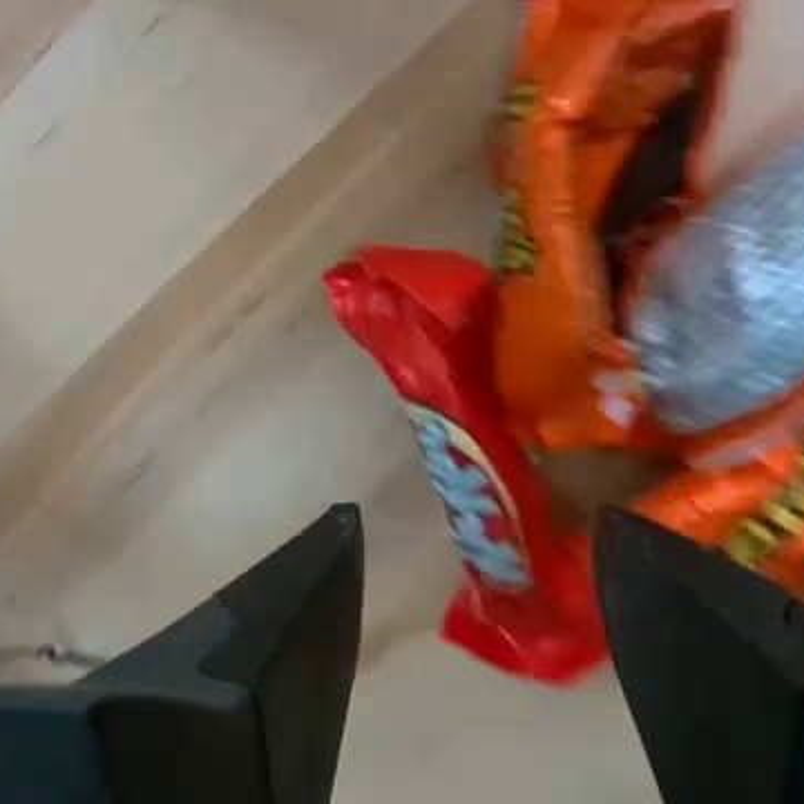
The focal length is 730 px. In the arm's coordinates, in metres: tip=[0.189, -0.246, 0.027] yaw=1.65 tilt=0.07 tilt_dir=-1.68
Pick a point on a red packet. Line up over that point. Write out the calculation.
Red packet: pixel (463, 483)
Going straight down, the gripper lands at: (480, 496)
Offset right in the picture ≈ -0.003 m
Offset up in the picture ≈ 0.001 m
Picture right, in the arm's axes = (cos(yaw), sin(yaw)) = (cos(1.65), sin(1.65)) = (-0.079, 0.997)
Picture up, in the arm's axes = (-sin(yaw), cos(yaw)) = (-0.997, -0.079)
Move = offset right * picture right + offset up * picture up = -0.003 * (-0.079, 0.997) + 0.001 * (-0.997, -0.079) = (-0.001, -0.003) m
New position = tip + move = (0.189, -0.246) + (-0.001, -0.003) = (0.188, -0.249) m
Length of the move = sqrt((-0.001)^2 + (-0.003)^2) = 0.003 m
Lined up already (within 0.02 m)? 0.003 < 0.02, so yes
